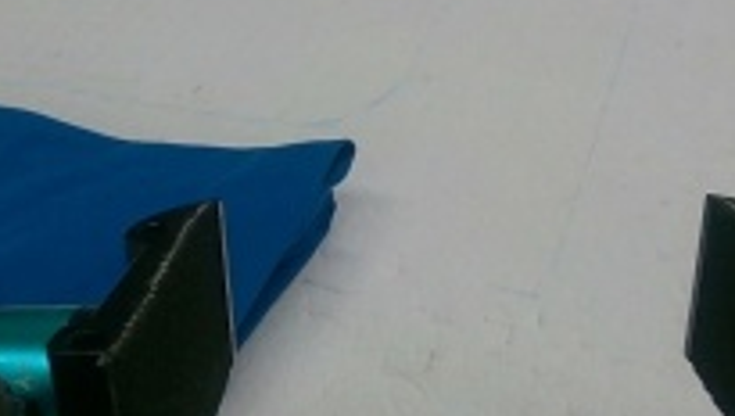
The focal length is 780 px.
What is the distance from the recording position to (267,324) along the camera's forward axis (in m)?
0.21

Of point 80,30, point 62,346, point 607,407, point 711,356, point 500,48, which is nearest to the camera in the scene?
point 62,346

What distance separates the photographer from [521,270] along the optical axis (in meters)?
0.21

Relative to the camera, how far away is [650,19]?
0.953 ft

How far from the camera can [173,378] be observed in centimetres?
8.4

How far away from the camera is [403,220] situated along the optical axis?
0.23 metres

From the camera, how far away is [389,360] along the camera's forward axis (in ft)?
0.65

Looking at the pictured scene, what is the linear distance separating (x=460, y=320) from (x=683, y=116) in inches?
4.20

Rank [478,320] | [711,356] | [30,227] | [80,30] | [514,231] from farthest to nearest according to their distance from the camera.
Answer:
[80,30], [30,227], [514,231], [478,320], [711,356]

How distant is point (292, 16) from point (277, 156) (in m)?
0.11

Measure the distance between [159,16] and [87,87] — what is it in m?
0.05

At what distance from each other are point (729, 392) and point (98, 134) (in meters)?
0.23

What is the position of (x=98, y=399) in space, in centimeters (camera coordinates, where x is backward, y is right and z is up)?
(-7.2, -2.5, -1.8)

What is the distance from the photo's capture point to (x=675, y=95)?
257 mm

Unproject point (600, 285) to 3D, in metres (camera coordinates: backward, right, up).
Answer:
(-0.205, 0.062, -0.021)

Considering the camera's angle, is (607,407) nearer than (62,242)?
Yes

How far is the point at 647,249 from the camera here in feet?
0.69

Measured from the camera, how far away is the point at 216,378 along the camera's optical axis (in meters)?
0.10

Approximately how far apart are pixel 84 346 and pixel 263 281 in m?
0.14

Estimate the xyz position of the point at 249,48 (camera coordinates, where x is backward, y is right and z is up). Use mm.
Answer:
(-314, -47, 63)

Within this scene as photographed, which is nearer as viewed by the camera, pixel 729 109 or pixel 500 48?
pixel 729 109

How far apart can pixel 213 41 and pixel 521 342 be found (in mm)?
192

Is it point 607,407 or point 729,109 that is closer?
point 607,407
